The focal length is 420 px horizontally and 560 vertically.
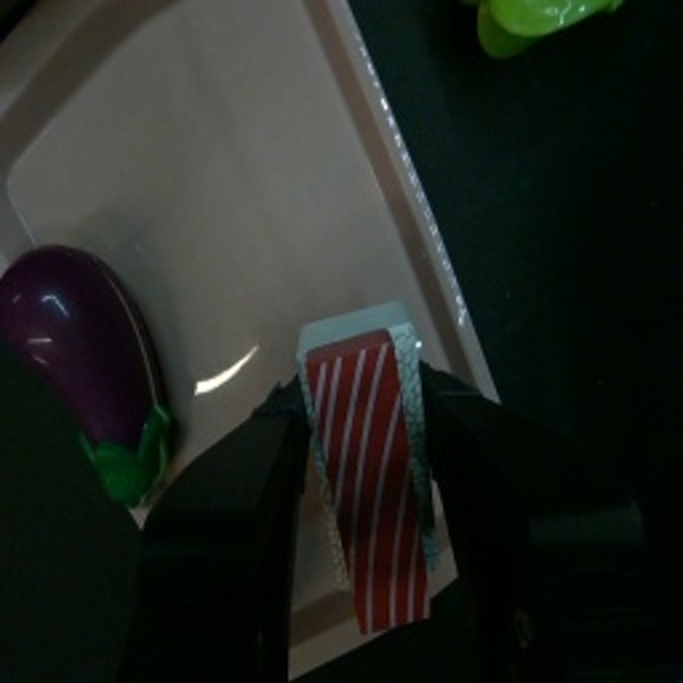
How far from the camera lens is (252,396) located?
0.168 m

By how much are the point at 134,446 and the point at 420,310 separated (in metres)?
0.112

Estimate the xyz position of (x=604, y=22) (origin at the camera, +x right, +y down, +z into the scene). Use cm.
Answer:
(9.3, -8.5, 14.8)

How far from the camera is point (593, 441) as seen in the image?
0.172 m

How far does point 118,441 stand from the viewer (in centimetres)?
14.7

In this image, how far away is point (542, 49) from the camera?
149mm

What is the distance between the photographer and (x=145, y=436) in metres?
0.151

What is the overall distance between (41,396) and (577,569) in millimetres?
199

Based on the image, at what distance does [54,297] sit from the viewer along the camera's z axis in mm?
139

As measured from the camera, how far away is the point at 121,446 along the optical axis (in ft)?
0.484

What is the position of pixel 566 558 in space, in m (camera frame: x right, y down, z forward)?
(0.030, 0.022, 0.057)

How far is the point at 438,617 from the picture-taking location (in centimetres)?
18.9
